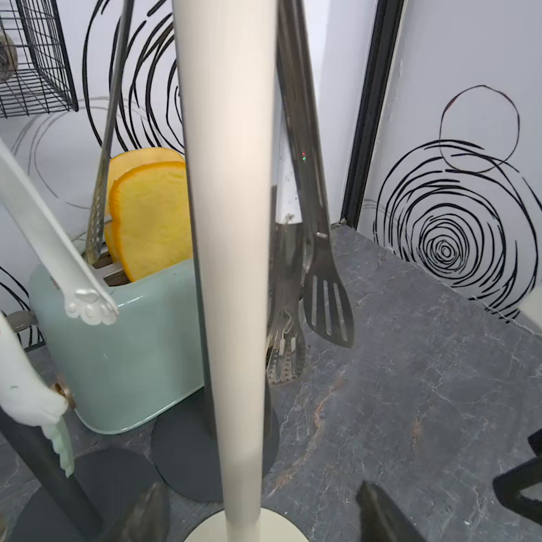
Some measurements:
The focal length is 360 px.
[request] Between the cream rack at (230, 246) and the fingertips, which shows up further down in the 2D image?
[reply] the fingertips
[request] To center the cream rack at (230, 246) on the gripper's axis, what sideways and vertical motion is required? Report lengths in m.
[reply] left by 0.006 m, up by 0.058 m
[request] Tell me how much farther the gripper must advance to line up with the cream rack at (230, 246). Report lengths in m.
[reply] around 0.018 m
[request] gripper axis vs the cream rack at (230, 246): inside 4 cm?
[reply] nope
